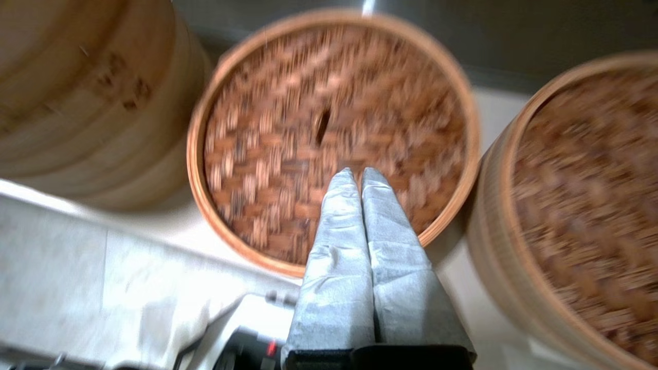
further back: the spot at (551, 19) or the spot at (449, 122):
the spot at (551, 19)
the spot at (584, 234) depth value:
25.8 centimetres
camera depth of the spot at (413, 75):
31.7 centimetres
